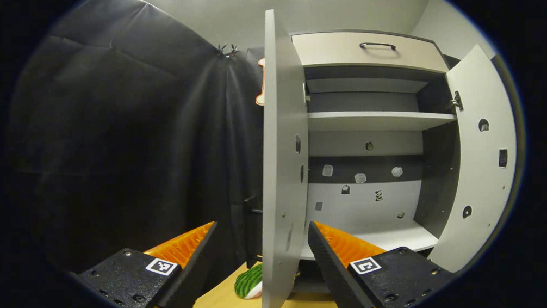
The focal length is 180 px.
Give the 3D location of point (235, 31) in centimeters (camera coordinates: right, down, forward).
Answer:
(-21.3, -81.6, 76.2)

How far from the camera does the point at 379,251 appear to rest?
83 mm

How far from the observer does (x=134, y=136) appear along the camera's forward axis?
349 mm

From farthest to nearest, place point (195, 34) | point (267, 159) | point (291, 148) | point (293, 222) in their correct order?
point (195, 34) > point (293, 222) > point (291, 148) > point (267, 159)

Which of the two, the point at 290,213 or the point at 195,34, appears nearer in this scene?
the point at 290,213

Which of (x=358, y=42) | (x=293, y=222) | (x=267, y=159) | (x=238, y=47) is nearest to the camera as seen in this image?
(x=267, y=159)

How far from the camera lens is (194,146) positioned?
587 millimetres

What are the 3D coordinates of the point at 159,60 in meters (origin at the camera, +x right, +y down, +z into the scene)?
(-0.359, -0.338, 0.388)

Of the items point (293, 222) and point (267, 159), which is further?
point (293, 222)

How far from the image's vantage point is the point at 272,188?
7.06 inches

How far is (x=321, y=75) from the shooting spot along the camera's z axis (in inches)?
17.78

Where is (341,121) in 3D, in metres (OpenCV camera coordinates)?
(0.190, -0.100, 0.450)

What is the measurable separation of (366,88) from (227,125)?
24.44 inches

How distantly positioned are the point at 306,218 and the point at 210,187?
425mm

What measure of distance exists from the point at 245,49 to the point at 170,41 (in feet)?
1.472

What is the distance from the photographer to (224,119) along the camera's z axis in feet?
2.506

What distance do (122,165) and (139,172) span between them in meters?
0.060

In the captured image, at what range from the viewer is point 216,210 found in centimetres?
68.6

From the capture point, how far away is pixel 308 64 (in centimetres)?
39.8

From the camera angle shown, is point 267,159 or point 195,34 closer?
point 267,159

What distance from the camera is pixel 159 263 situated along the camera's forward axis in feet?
0.202

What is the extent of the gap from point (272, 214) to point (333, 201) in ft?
1.792

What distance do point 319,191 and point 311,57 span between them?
0.548 meters
